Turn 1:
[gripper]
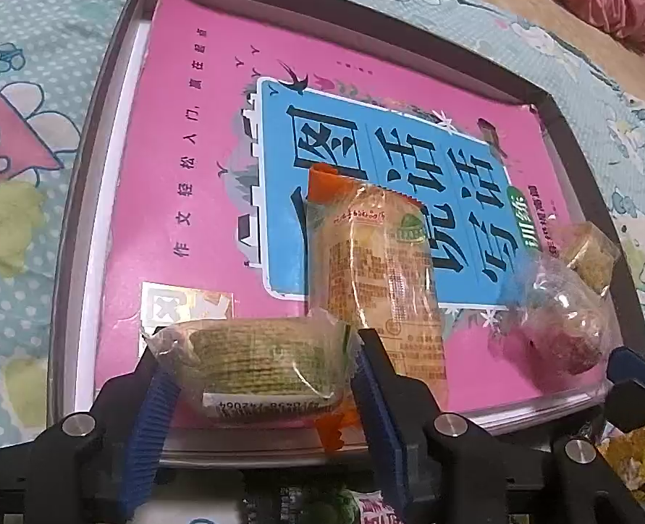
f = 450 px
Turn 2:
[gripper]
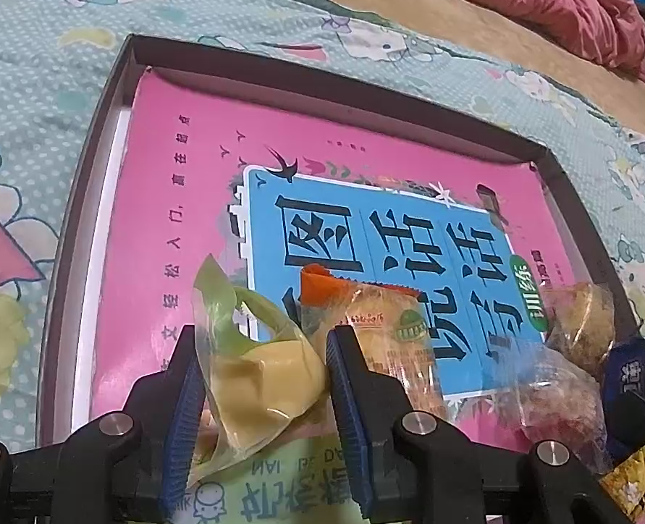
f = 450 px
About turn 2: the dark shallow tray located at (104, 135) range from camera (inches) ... 6
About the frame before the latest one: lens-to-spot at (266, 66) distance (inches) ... 8
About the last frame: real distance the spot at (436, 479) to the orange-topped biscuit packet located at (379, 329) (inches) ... 4
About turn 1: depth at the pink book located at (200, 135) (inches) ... 7
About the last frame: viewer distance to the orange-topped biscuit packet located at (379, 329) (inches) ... 6
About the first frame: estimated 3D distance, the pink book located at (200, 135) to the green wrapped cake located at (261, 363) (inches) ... 4
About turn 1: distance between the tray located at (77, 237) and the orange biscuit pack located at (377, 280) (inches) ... 4
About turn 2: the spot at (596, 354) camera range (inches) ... 8
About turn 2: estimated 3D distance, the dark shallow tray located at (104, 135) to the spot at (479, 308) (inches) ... 8
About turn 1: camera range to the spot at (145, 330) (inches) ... 5
